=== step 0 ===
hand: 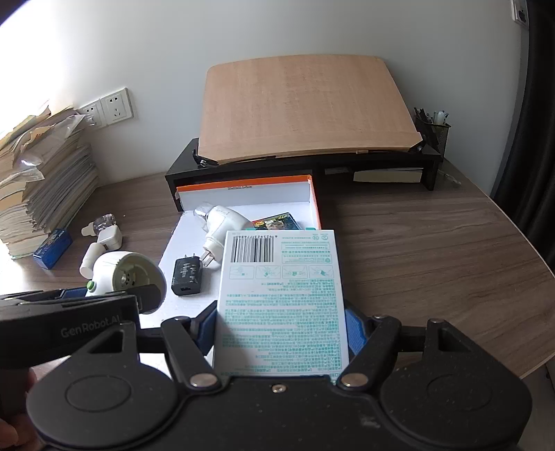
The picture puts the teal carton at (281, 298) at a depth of 12.3 cm.
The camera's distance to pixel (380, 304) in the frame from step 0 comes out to 26.4 cm.
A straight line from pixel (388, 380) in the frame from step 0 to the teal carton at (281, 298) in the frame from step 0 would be 7.5 cm long.
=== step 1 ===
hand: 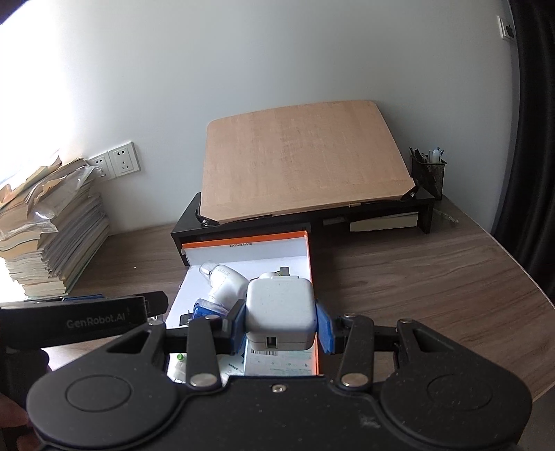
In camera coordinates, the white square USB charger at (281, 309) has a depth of 12.6 cm.
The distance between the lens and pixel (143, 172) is 59.3 cm.
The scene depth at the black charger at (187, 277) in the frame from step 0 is 28.9 cm.
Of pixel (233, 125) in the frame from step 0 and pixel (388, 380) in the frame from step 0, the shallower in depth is pixel (388, 380) in the frame from step 0.
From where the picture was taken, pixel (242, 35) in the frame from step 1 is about 42.6 cm away.
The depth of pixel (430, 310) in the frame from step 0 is 24.7 cm.
